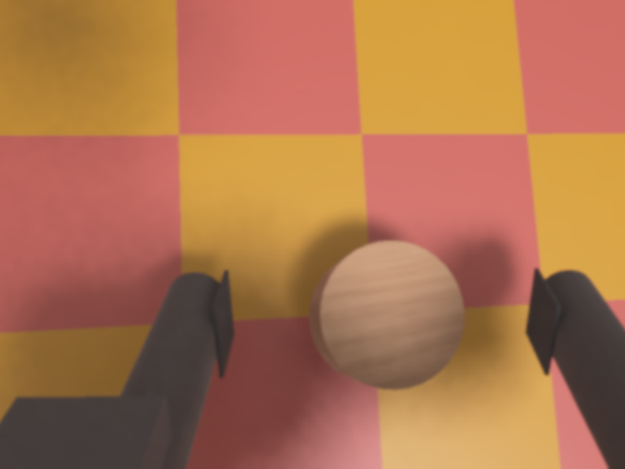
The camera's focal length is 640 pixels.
Does the gap between the lens and the spot at (35,61) exceed 0.34 meters?
(a) Yes
(b) No
(b)
Give me the range from the camera to the cylinder at (387,315).
(a) 0.055 meters
(b) 0.151 meters
(c) 0.091 meters
(b)
Is the spot at (335,110) more than 0.09 meters from where the picture was taken?
(a) Yes
(b) No
(a)
